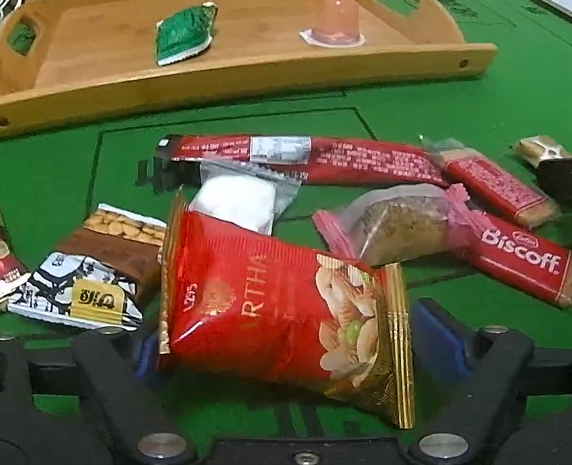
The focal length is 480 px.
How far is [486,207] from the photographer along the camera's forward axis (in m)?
0.224

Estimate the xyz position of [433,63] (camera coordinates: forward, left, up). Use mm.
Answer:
(315, -105, 120)

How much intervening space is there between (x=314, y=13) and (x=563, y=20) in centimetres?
37.4

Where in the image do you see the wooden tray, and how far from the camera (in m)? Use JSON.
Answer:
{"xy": [219, 87], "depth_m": 0.283}

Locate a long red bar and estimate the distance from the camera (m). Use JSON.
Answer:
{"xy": [309, 158], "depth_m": 0.228}

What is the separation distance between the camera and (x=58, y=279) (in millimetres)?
161

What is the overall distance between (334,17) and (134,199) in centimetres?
21.5

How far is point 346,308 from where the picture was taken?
0.135 m

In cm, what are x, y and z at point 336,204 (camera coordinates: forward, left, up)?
(22.5, -2.4, 1.3)

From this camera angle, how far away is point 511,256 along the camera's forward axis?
188 millimetres

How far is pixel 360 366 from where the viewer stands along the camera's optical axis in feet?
0.430

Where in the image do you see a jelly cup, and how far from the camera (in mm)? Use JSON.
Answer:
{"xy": [335, 20], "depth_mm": 337}

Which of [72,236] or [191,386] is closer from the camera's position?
[191,386]

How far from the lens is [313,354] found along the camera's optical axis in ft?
0.422

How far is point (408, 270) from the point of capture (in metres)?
0.193

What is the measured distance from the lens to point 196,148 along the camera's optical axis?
22.5 cm

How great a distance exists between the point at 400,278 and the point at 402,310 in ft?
0.035

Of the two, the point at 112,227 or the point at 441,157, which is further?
the point at 441,157

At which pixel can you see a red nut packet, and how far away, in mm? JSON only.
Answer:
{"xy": [283, 312], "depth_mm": 126}

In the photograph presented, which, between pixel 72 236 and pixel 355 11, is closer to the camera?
pixel 72 236

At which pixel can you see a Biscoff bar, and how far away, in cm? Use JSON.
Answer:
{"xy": [521, 258], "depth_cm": 18.8}

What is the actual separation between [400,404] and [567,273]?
0.106 metres

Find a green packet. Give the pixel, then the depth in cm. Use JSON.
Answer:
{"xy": [184, 33], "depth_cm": 31.2}
